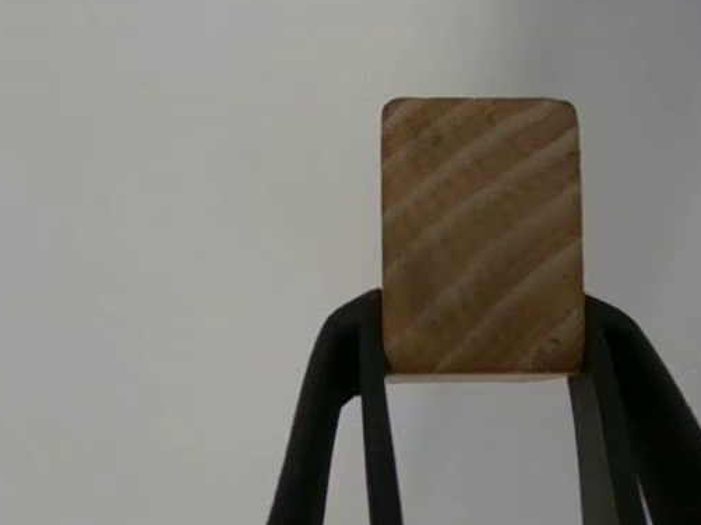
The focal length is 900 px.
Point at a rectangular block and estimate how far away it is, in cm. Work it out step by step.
Position in the image: (483, 285)
Opposite edges: (480, 100), (483, 374)
Size in the image = √((483 - 480)² + (374 - 100)²) = 274 px
Real size ≈ 3.2 cm
Depth = focal length · real size / size in the image = 900 · 3.2 / 274 = 10.5 cm
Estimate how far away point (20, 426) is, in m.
0.335
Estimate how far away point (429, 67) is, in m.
0.247
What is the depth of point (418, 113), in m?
0.107
